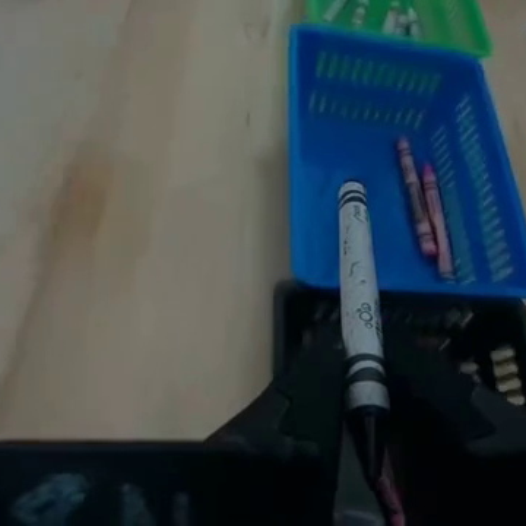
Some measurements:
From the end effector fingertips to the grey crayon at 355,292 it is 0.6 in.
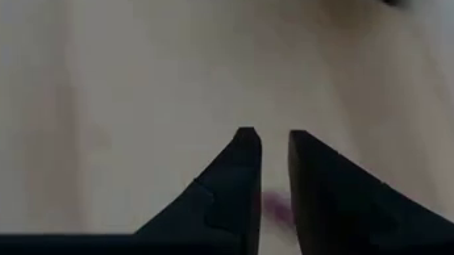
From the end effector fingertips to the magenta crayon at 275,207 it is 2.6 in.
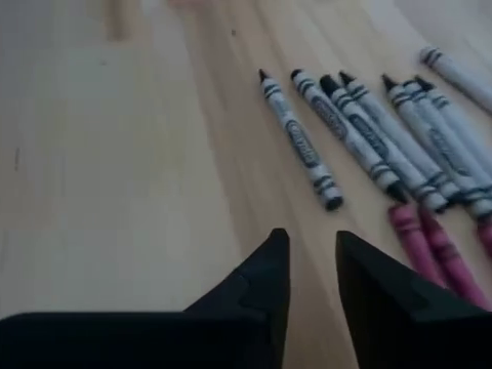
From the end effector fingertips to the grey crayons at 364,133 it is 2.9 in.
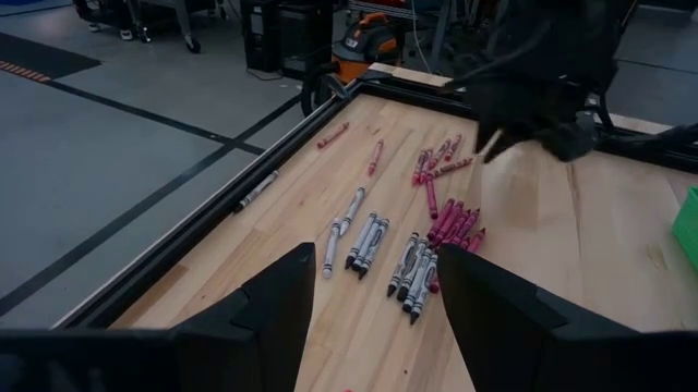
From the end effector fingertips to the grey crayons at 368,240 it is 11.0 in.
